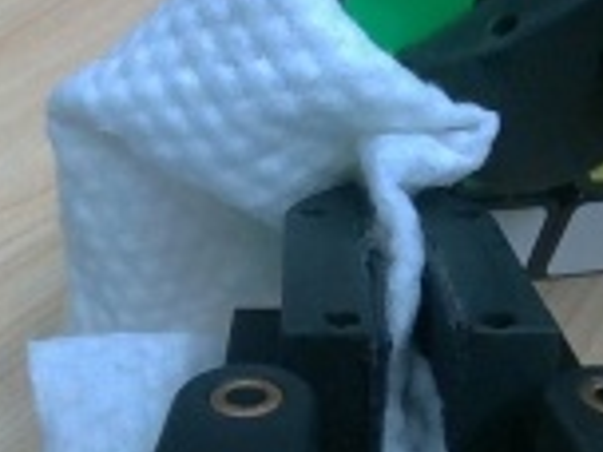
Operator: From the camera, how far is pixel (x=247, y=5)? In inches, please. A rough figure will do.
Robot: Roughly 3 inches from the viewpoint.
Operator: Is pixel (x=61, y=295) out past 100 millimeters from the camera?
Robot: yes
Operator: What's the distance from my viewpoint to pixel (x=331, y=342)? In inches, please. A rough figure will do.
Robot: I'd say 3 inches.
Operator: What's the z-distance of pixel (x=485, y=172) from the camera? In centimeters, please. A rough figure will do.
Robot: That's 9 centimeters.
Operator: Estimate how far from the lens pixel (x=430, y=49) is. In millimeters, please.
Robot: 92 millimeters, roughly.
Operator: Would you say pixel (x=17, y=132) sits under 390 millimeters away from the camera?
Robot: yes
